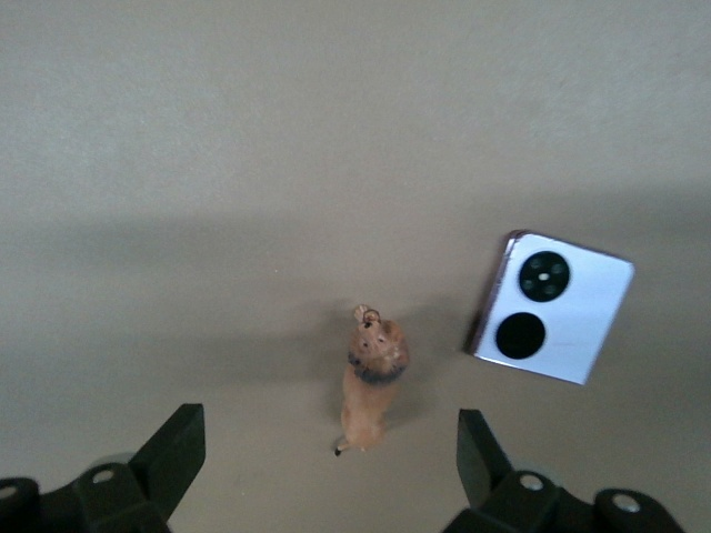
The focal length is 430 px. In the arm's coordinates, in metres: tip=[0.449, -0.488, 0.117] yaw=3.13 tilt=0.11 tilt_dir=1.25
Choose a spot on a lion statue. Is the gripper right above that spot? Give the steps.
Lion statue: pixel (372, 383)
Going straight down, the gripper lands at: (349, 329)
Offset right in the picture ≈ 0.015 m
Offset up in the picture ≈ -0.008 m
Picture right, in the arm's axes = (cos(yaw), sin(yaw)) = (cos(3.13), sin(3.13)) = (-1.000, 0.012)
Picture up, in the arm's axes = (-sin(yaw), cos(yaw)) = (-0.012, -1.000)
Move = offset right · picture right + offset up · picture up = 0.015 · (-1.000, 0.012) + (-0.008) · (-0.012, -1.000) = (-0.015, 0.008) m
New position = tip + move = (0.449, -0.488) + (-0.015, 0.008) = (0.434, -0.480) m
Distance to move = √((-0.015)² + 0.008²) = 0.017 m
Lined up (within 0.02 m)? 0.017 < 0.02, so yes
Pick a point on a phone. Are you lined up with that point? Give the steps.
Phone: pixel (550, 322)
Going straight down, the gripper lands at: (349, 329)
Offset right in the picture ≈ 0.125 m
Offset up in the picture ≈ 0.008 m
Picture right, in the arm's axes = (cos(yaw), sin(yaw)) = (cos(3.13), sin(3.13)) = (-1.000, 0.012)
Picture up, in the arm's axes = (-sin(yaw), cos(yaw)) = (-0.012, -1.000)
Move = offset right · picture right + offset up · picture up = 0.125 · (-1.000, 0.012) + 0.008 · (-0.012, -1.000) = (-0.125, -0.007) m
New position = tip + move = (0.449, -0.488) + (-0.125, -0.007) = (0.324, -0.495) m
Distance to move = √((-0.125)² + (-0.007)²) = 0.125 m
Lined up (within 0.02 m)? 0.125 ≥ 0.02, so no
